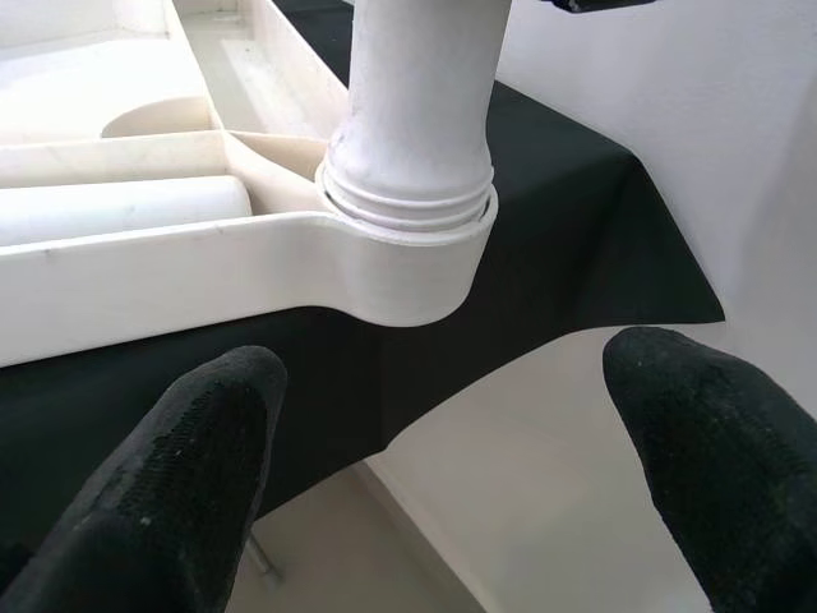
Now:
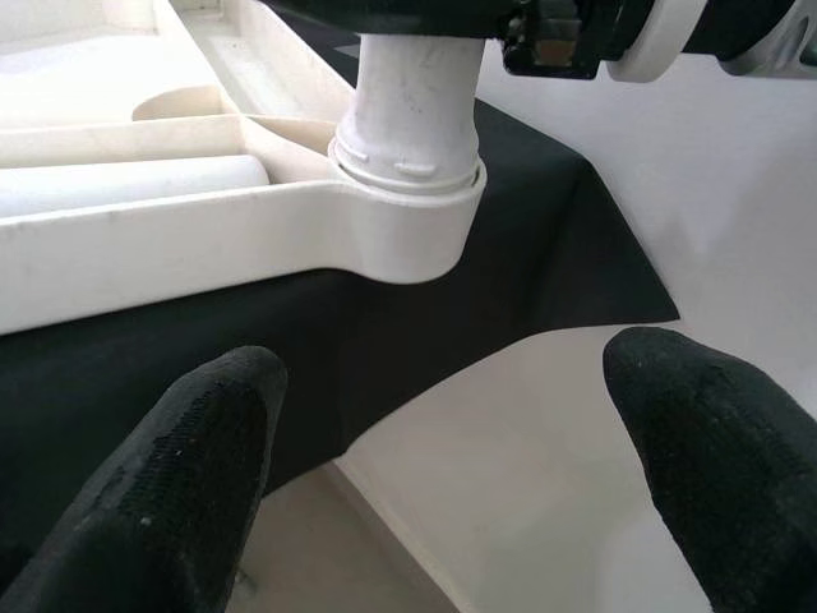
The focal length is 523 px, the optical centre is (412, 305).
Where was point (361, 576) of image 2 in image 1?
[387, 573]
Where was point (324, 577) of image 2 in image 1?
[350, 572]
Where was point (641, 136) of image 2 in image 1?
[690, 127]
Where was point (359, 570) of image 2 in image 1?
[384, 566]
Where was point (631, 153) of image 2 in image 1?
[679, 146]
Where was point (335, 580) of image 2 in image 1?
[360, 575]
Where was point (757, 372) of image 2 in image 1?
on the gripper
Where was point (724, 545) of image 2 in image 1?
on the gripper
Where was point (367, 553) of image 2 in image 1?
[392, 550]
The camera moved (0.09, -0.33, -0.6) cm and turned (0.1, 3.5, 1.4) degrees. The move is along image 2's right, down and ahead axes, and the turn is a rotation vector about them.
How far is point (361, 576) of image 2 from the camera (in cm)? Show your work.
Same point in image 1: (387, 573)
Lens distortion: small
With the camera's turn undone = (387, 573) rotated by (-0.1, -3.5, -1.4) degrees = (361, 576)
Disparity in x = 361 - 361 = 0 px, too small to triangulate
Estimated depth ~ 85.7 cm
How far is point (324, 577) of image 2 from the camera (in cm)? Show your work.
Same point in image 1: (350, 572)
Lens distortion: small
With the camera's turn undone = (350, 572) rotated by (-0.1, -3.5, -1.4) degrees = (324, 577)
Disparity in x = 324 - 324 = 0 px, too small to triangulate
Estimated depth ~ 84.0 cm
